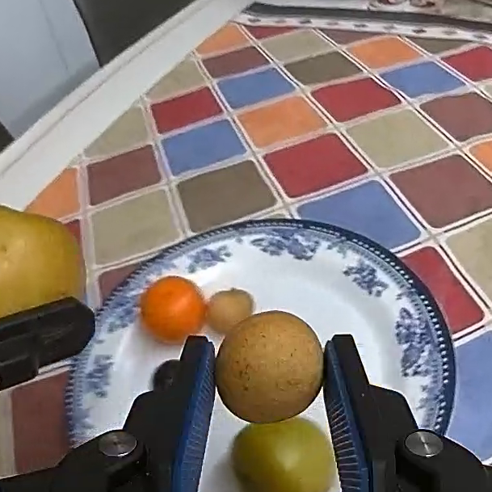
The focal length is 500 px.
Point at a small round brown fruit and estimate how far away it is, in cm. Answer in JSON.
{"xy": [270, 365], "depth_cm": 10.5}
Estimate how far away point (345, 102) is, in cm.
46.2
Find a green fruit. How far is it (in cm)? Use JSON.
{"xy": [283, 466], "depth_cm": 18.8}
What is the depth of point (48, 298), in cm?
13.6
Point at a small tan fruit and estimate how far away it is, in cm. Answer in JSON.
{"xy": [231, 304], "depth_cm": 27.9}
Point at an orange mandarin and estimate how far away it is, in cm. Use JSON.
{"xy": [173, 309], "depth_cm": 27.7}
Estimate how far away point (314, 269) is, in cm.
31.2
